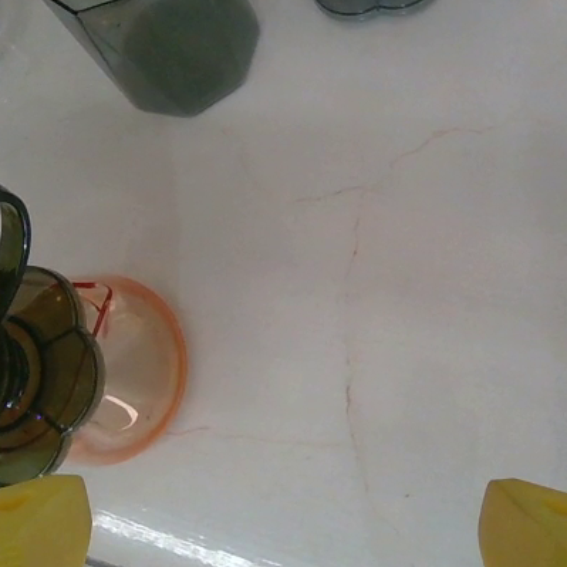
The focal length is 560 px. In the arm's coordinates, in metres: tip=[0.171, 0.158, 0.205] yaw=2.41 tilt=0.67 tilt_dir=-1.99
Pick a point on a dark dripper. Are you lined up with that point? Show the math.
Dark dripper: pixel (40, 377)
Spot straight below the gripper: (374, 436)
Offset right in the image ≈ -0.126 m
Offset up in the image ≈ 0.027 m
Image right, in the arm's axes = (cos(yaw), sin(yaw)) = (cos(2.41), sin(2.41)) = (-0.744, 0.668)
Image up, in the arm's axes = (-sin(yaw), cos(yaw)) = (-0.668, -0.744)
Move = offset right * image right + offset up * image up = -0.126 * (-0.744, 0.668) + 0.027 * (-0.668, -0.744) = (0.076, -0.104) m
Target = tip + move = (0.171, 0.158) + (0.076, -0.104) = (0.247, 0.054) m
Distance to move = sqrt(0.076^2 + (-0.104)^2) = 0.129 m
Lined up (within 0.02 m)? 0.129 >= 0.02, so no
